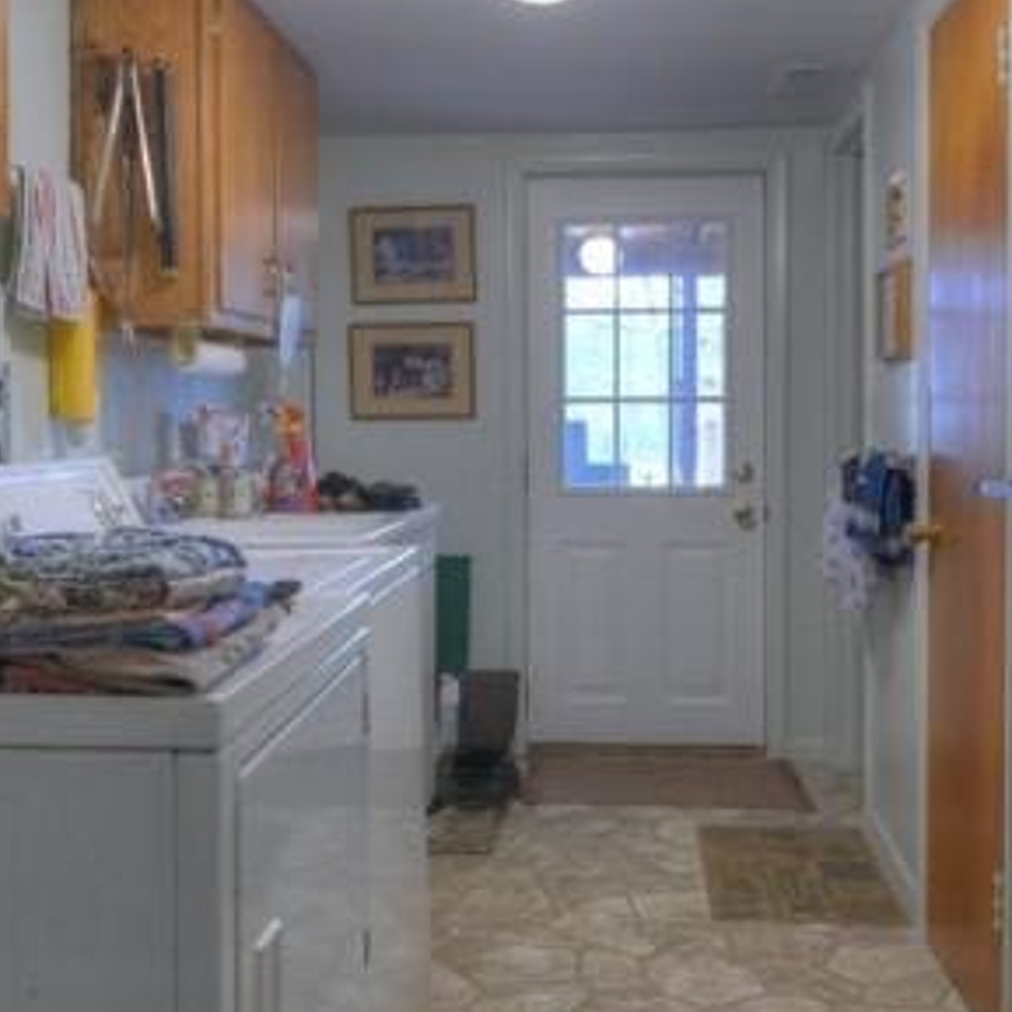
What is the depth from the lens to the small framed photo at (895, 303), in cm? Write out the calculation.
Edges: (895, 257), (894, 366)
Actual span parallel to the image plane ≈ 28.8 cm
Apparent span = √((895 - 894)² + (366 - 257)²) = 109 px
Focal length ≈ 1300 px
Depth = focal length × actual span / apparent span = 1300 × 28.8 / 109 = 343.5 cm
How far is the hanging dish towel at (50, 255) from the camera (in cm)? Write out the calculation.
Edges: (48, 171), (48, 324)
Actual span parallel to the image plane ≈ 29.1 cm
Apparent span = 324 - 171 = 153 px
Depth = focal length × actual span / apparent span = 1300 × 29.1 / 153 = 247.3 cm
